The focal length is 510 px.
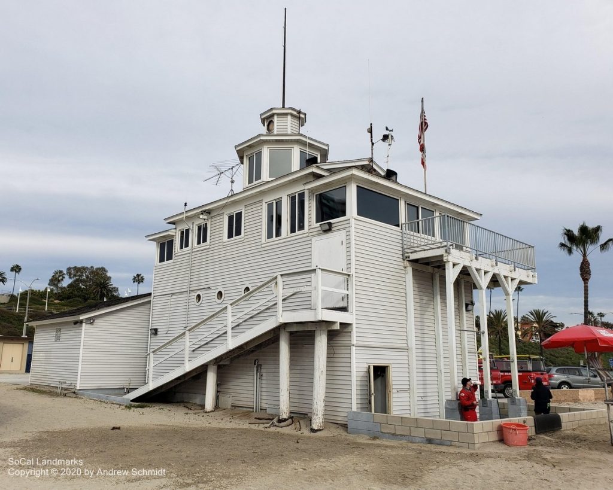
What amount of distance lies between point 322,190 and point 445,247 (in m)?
4.03

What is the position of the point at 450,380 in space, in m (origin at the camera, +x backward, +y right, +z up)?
(-14.89, 4.20, -3.95)

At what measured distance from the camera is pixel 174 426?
13.4m

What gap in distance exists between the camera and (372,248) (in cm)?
1477

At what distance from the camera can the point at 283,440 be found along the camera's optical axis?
1173cm

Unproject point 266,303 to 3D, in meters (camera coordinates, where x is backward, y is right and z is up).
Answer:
(-15.34, -1.20, -1.75)

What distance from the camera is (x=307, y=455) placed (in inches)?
392

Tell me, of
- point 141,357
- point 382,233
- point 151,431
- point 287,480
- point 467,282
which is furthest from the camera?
point 141,357

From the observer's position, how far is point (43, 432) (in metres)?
12.2

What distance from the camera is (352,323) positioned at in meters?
13.7

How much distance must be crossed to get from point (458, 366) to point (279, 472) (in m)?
9.84

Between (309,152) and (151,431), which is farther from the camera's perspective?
(309,152)

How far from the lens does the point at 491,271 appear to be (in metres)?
15.7

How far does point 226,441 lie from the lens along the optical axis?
1123 centimetres

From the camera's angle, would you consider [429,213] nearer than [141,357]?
Yes

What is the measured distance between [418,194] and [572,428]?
7937mm

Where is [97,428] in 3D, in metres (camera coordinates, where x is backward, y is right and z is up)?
(-12.72, -5.20, -4.58)

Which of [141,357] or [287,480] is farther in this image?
[141,357]

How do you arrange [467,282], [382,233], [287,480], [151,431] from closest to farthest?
[287,480], [151,431], [382,233], [467,282]

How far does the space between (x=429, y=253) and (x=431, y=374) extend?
12.5 feet

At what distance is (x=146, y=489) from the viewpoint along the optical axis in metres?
7.45

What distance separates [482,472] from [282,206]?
10386 millimetres

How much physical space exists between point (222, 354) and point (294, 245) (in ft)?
13.4
